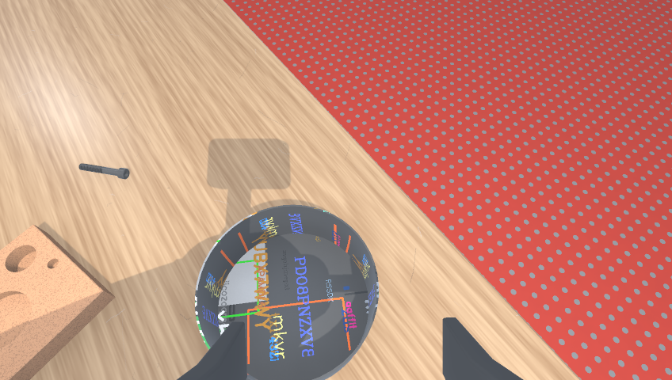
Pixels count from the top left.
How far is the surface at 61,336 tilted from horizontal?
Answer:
89°
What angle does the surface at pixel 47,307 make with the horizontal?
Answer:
0°
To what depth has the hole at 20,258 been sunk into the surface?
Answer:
1.2 centimeters
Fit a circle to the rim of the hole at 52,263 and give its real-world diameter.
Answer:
0.8 centimeters
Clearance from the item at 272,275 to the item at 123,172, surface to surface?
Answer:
12.8 centimeters
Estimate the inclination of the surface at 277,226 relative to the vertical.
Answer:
3°
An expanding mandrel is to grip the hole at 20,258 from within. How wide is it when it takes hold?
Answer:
2.0 centimeters
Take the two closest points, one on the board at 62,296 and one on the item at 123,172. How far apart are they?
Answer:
5.8 centimeters
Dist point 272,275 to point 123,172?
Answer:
15.8 centimeters
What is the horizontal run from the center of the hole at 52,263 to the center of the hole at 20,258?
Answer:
2.4 centimeters
